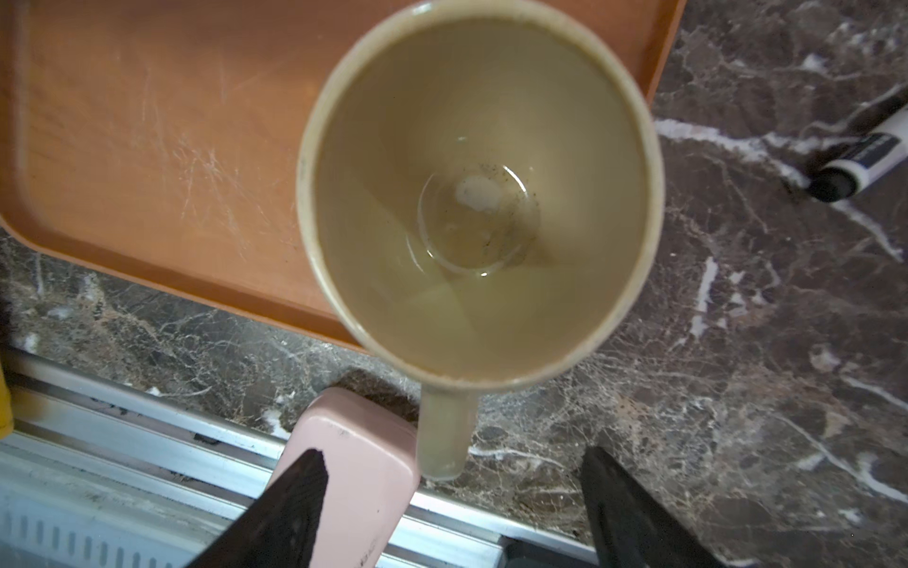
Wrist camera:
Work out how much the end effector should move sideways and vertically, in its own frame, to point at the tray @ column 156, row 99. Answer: You'd move 14.9 cm to the left and 9.4 cm up.
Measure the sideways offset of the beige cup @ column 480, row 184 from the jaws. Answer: 1.4 cm to the right, more or less.
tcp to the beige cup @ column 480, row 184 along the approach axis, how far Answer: Close to 9.7 cm.
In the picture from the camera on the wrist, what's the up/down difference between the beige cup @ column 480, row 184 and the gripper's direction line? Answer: Jog 5.9 cm up.
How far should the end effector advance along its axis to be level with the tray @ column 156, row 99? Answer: Approximately 11.8 cm.
